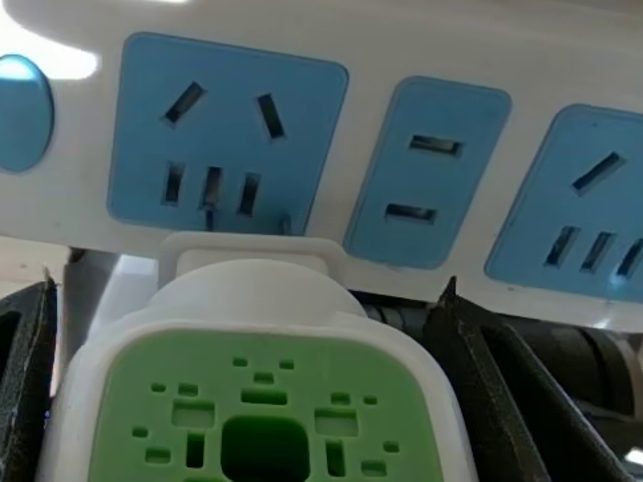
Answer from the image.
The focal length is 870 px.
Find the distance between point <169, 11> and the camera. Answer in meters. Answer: The camera is 0.14 m from point <169, 11>.
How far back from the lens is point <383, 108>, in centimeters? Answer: Close to 15 cm.
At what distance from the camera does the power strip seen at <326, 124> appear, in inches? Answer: About 6 in.
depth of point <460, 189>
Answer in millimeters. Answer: I'd say 158 mm.
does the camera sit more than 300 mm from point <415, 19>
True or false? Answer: false
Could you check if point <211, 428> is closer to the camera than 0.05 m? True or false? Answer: false
